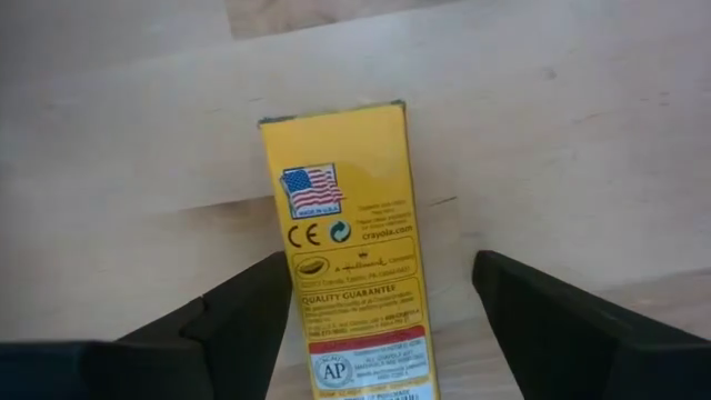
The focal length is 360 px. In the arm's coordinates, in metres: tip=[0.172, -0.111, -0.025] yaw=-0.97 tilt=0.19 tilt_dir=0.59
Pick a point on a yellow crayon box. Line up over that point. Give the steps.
Yellow crayon box: at (353, 261)
Going straight down, the gripper lands at: (390, 266)
Gap right in the picture ≈ -0.012 m
Gap up in the picture ≈ 0.006 m
Picture right, in the arm's axes = (cos(yaw), sin(yaw)) = (cos(-0.97), sin(-0.97)) = (0.565, -0.825)
Picture up, in the arm's axes = (-sin(yaw), cos(yaw)) = (0.825, 0.565)
Move = gap right × picture right + gap up × picture up = -0.012 × (0.565, -0.825) + 0.006 × (0.825, 0.565) = (-0.002, 0.013) m
Goal = tip + move = (0.172, -0.111) + (-0.002, 0.013) = (0.170, -0.098) m
Length of the move = √((-0.002)² + 0.013²) = 0.013 m
Lined up already (within 0.02 m)? 0.013 < 0.02, so yes
